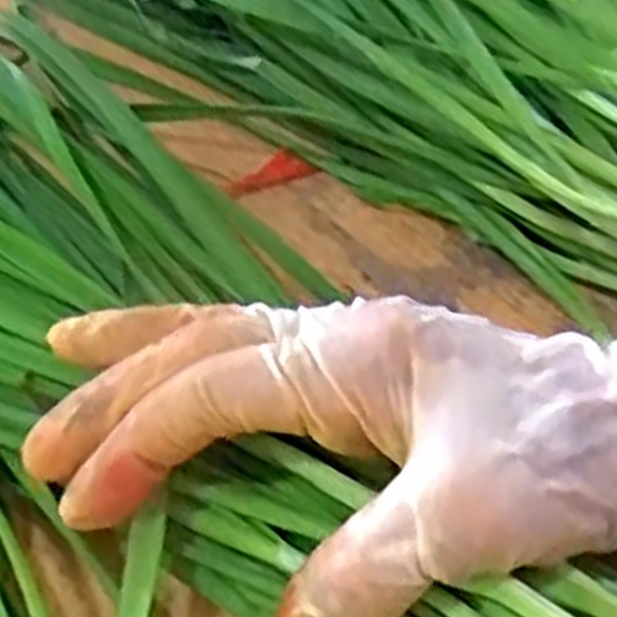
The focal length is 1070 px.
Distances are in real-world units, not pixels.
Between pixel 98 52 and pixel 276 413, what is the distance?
229mm

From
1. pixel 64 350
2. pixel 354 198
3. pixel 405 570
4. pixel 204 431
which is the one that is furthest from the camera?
pixel 354 198

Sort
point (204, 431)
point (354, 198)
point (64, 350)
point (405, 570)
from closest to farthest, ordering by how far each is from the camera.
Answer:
point (405, 570)
point (204, 431)
point (64, 350)
point (354, 198)

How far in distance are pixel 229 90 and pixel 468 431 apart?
219mm

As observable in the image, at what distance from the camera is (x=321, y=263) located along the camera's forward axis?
1.139 feet

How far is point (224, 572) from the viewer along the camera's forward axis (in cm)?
25.9

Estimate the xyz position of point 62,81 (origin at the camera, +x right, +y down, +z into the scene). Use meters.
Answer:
(-0.082, -0.076, 0.366)

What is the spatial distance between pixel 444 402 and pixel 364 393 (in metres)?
0.018

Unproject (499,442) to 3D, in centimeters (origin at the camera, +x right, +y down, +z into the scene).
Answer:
(3.9, 2.8, 21.9)

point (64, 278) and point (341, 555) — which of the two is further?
point (64, 278)

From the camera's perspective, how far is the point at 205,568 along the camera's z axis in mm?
261

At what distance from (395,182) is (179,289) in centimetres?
8.7

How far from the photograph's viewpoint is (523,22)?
317 mm

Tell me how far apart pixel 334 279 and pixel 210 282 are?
41mm

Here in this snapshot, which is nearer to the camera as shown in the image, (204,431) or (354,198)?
(204,431)

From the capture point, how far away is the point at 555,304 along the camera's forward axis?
0.333 m

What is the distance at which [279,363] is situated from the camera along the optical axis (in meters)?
0.236

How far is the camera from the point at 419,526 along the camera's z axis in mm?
214

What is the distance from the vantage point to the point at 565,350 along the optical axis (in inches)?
9.53

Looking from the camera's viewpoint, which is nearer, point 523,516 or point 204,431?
point 523,516

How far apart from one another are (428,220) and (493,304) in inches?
1.59

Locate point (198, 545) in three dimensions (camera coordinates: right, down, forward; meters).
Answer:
(-0.026, 0.057, 0.262)

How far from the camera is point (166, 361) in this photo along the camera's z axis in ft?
0.842
